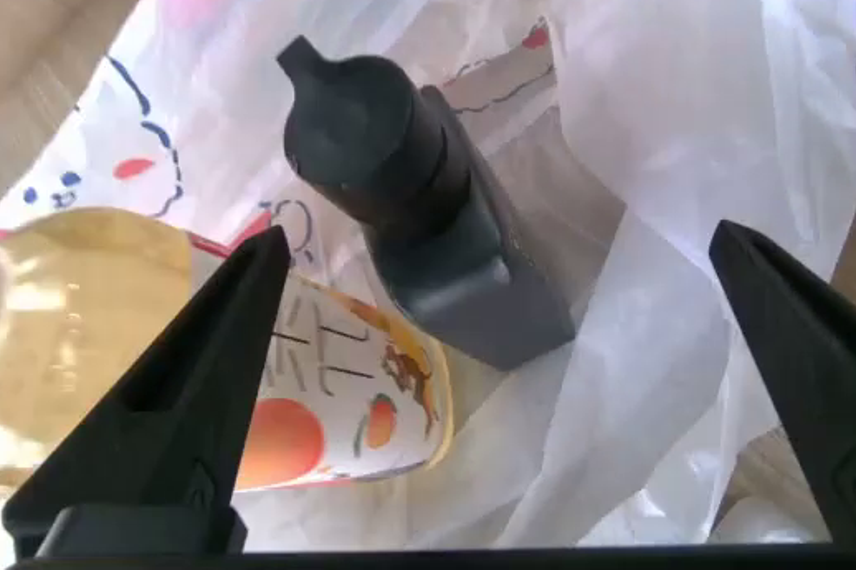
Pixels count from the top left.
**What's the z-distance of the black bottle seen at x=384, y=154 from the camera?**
10.2 cm.

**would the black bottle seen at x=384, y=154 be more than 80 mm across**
No.

